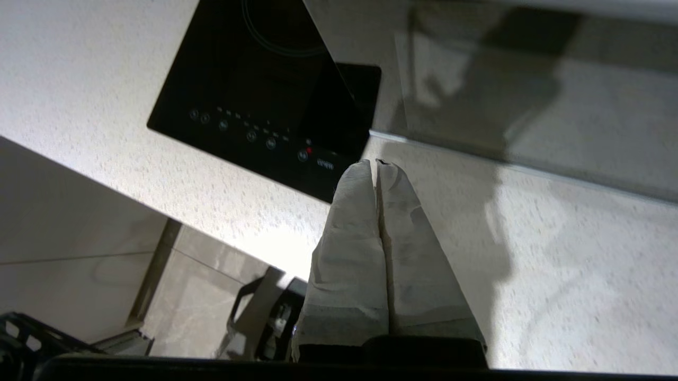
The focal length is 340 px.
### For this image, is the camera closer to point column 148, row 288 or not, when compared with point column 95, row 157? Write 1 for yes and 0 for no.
0

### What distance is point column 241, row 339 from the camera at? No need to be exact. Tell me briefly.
Around 112 cm.

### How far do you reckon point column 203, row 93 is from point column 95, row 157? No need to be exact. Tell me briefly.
~20 cm

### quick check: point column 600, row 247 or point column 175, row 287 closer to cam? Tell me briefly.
Point column 600, row 247, by the look of it.

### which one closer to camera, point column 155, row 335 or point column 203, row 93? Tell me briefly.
Closer: point column 203, row 93

